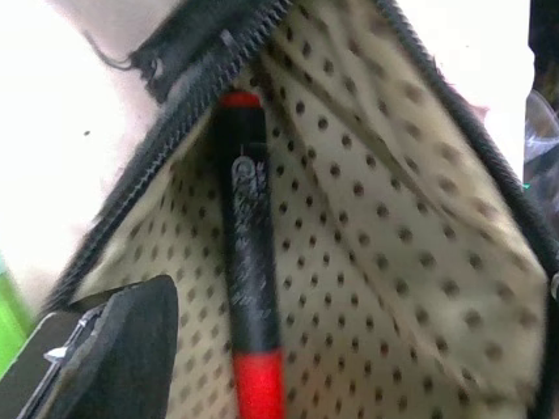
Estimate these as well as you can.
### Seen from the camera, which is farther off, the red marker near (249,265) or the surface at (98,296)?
The red marker near (249,265)

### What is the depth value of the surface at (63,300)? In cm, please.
About 9.2cm

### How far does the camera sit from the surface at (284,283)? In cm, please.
About 18.3cm

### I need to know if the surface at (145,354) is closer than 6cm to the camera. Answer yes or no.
No

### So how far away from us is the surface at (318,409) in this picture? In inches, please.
About 6.9in

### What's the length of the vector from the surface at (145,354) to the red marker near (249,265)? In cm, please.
About 9.0cm

